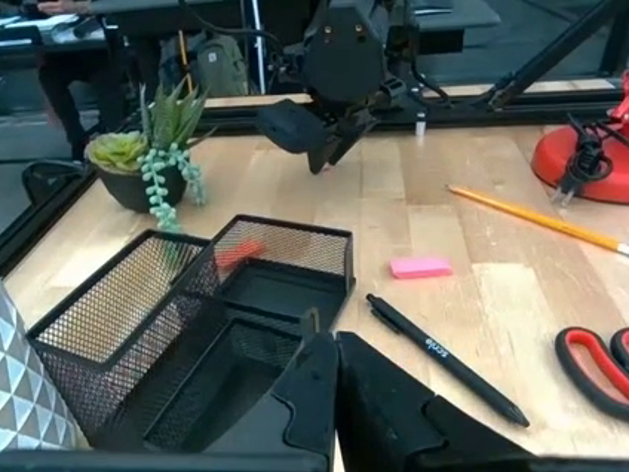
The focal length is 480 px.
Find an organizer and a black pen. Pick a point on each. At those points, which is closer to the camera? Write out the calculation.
Organizer: at (140, 346), depth ≈ 23.6 cm
Black pen: at (389, 316), depth ≈ 35.5 cm
Depths: 23.6 < 35.5
Answer: organizer
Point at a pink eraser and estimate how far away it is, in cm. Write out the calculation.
Position in the image: (410, 267)
Opposite edges: (390, 268), (450, 268)
Size in pixels = 450 - 390 = 60 px
Physical size ≈ 4.8 cm
Depth = focal length × physical size / size in pixels = 480 × 4.8 / 60 = 38.4 cm
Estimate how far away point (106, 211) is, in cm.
54.3
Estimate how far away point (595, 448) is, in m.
0.261
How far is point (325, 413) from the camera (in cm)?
6.8
